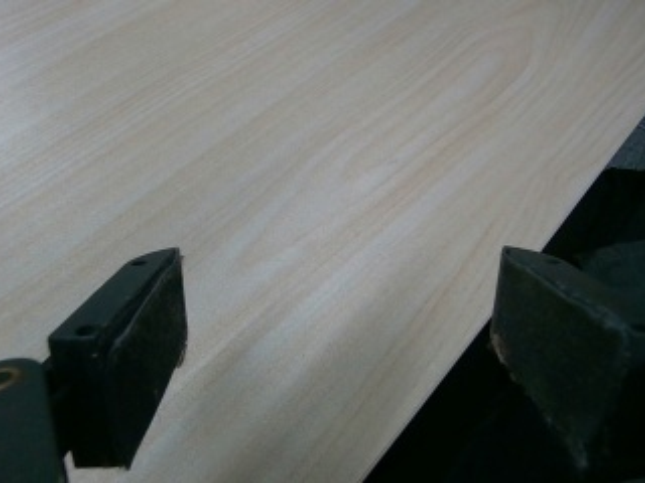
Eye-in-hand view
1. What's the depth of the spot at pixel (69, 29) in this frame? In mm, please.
Roughly 185mm.
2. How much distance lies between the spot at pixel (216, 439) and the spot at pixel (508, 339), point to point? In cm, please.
They're about 7.6cm apart.
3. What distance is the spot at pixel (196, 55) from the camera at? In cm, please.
It's about 18.2cm away.
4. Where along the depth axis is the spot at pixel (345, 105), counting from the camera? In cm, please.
The depth is 17.5cm.
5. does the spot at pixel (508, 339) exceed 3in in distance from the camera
yes
